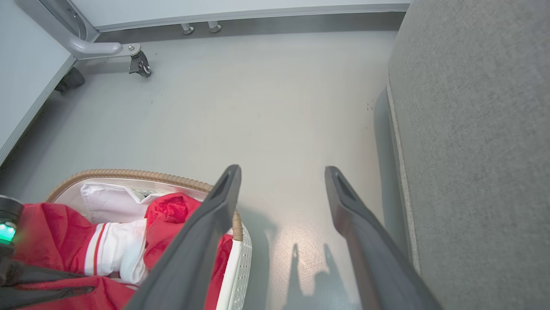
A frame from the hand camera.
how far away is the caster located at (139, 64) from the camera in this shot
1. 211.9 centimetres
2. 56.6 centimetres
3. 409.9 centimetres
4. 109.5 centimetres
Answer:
2
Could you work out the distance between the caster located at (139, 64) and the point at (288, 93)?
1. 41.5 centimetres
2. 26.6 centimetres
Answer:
1
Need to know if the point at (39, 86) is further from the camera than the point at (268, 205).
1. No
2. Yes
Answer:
2
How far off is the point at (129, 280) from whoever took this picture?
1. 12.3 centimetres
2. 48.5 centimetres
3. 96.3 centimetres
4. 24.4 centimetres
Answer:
4
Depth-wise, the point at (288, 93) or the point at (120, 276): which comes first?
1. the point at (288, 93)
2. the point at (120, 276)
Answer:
2
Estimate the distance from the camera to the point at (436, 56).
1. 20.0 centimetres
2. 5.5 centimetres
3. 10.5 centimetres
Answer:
1
